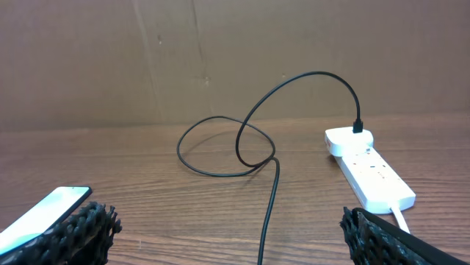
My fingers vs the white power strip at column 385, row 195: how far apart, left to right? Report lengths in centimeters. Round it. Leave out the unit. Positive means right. 20
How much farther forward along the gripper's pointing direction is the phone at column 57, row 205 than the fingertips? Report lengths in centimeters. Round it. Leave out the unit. 23
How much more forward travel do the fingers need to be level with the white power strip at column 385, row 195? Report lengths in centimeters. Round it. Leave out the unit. 17
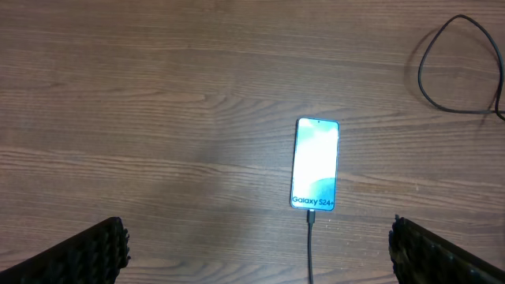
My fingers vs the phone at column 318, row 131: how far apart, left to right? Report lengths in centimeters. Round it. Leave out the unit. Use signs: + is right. 11
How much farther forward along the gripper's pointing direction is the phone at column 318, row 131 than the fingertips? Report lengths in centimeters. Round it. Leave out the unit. 35
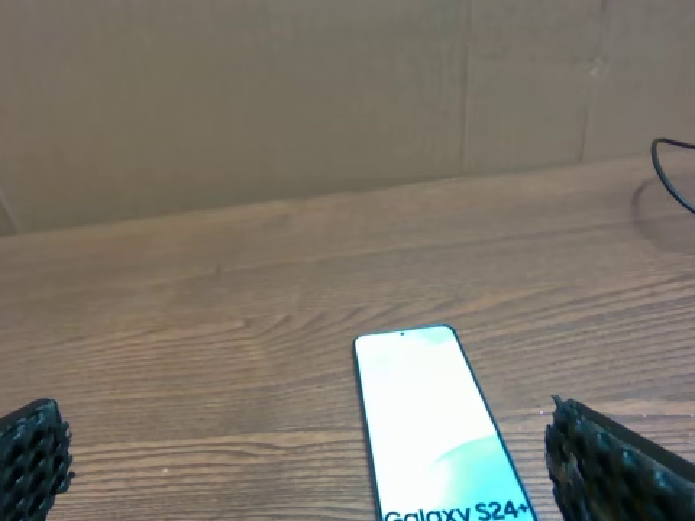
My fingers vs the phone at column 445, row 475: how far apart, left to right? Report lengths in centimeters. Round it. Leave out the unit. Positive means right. 8
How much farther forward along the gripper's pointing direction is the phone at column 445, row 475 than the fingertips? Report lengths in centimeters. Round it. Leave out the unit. 10
